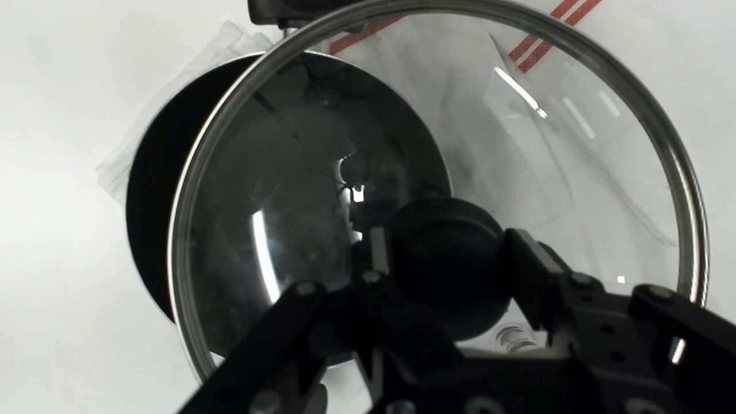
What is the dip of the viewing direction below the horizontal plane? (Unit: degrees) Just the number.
80

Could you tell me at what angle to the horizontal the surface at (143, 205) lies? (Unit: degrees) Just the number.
10

